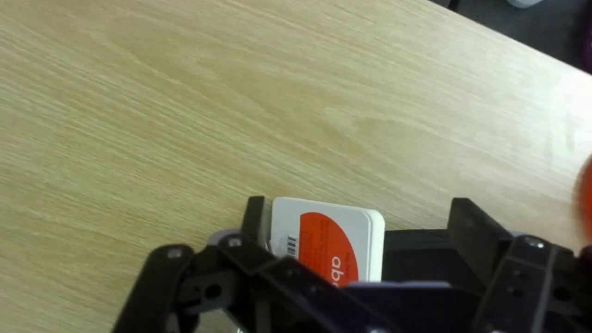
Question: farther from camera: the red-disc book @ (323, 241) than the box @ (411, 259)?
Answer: no

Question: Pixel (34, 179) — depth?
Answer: 27.8cm from the camera.

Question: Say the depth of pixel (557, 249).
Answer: It's 11.5cm away.

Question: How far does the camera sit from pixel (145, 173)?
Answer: It's 28.7cm away.

